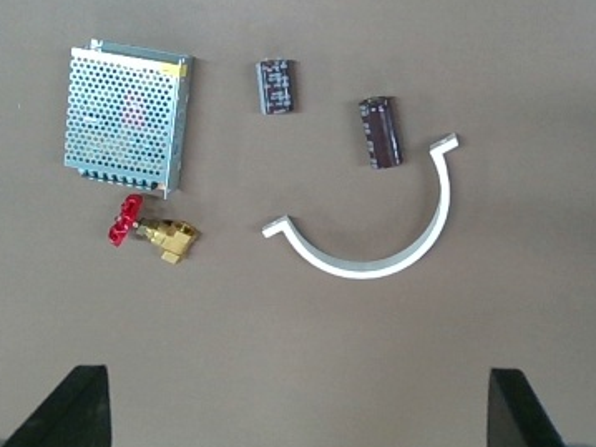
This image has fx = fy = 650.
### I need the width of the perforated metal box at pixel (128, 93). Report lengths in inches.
4.1 in

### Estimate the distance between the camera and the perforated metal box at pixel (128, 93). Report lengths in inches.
22.5 in

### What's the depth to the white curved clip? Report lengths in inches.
24.0 in

